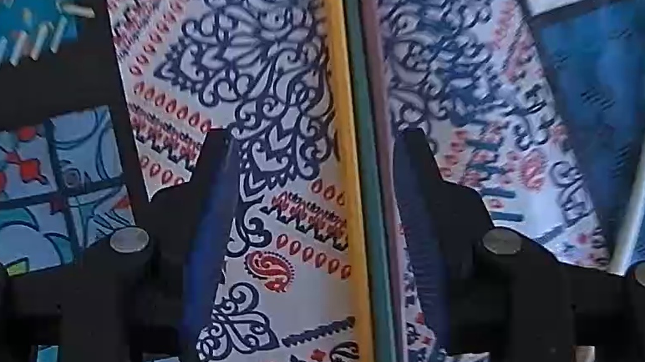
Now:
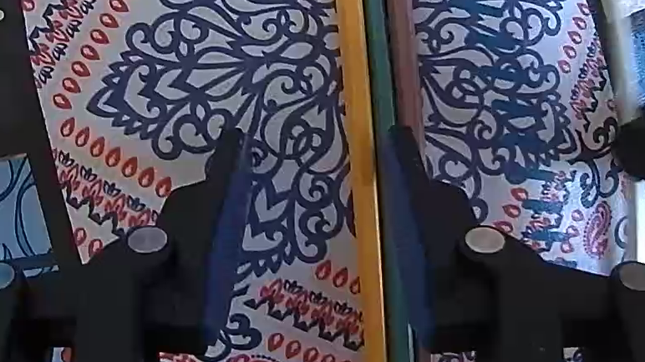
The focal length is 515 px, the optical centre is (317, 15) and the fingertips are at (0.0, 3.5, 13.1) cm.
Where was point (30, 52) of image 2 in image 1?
[113, 37]
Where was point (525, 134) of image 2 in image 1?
[464, 92]
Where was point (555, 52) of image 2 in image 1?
[487, 35]
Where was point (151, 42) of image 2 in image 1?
[199, 31]
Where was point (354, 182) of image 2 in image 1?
[338, 124]
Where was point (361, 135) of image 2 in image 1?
[342, 89]
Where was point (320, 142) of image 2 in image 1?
[314, 95]
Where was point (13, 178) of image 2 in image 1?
[97, 123]
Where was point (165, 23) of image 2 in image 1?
[208, 18]
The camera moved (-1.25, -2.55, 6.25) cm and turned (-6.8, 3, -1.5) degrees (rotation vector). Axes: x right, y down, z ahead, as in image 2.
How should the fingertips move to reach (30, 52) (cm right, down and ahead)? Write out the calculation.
Same point in image 1: (113, 37)
Lens distortion: noticeable, but triangulation still works here
With the camera's turn undone = (113, 37) rotated by (6.8, -3, 1.5) degrees = (81, -30)
Parallax in y = -30 - 52 = -82 px
Pixels from centre = -30 - 15 = -45 px
Depth = (focal length · move down - pixels from centre · move ahead) / parallax = (515 · (-2.55) - (-45) · 6.25) / (-82) = (-1313.25 - (-281.25)) / (-82) = -1032 / (-82) = 12.6 cm
Right of the camera ≈ -7.9 cm
Down from the camera ≈ 1.0 cm
Offset = (right, down, depth) - fingertips = (-7.9, 1.0, 12.6) - (0.0, 3.5, 13.1) = (-7.9, -2.5, -0.5) cm
Would the fingertips close on that exact spot? no
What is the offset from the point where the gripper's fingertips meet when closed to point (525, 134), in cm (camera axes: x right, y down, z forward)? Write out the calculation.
Same point in image 1: (464, 92)
Lens distortion: noticeable, but triangulation still works here
With the camera's turn undone = (464, 92) rotated by (6.8, -3, 1.5) degrees = (433, 33)
Parallax in y = 33 - 134 = -101 px
Pixels from centre = 33 - 15 = 18 px
Depth = (focal length · move down - pixels from centre · move ahead) / parallax = (515 · (-2.55) - 18 · 6.25) / (-101) = (-1313.25 - 112.5) / (-101) = -1425.75 / (-101) = 14.1 cm
Right of the camera ≈ 6.2 cm
Down from the camera ≈ 3.6 cm
Offset = (right, down, depth) - fingertips = (6.2, 3.6, 14.1) - (0.0, 3.5, 13.1) = (6.2, 0.1, 1.0) cm
Would the fingertips close on that exact spot? no
